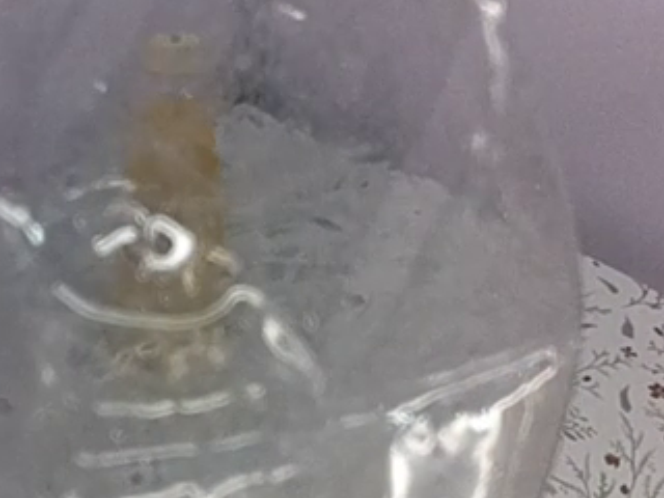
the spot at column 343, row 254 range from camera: 28.2 centimetres
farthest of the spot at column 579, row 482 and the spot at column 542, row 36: The spot at column 542, row 36
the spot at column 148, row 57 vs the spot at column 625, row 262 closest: The spot at column 148, row 57
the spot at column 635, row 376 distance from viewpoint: 51.9 centimetres
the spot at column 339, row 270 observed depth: 27.7 centimetres
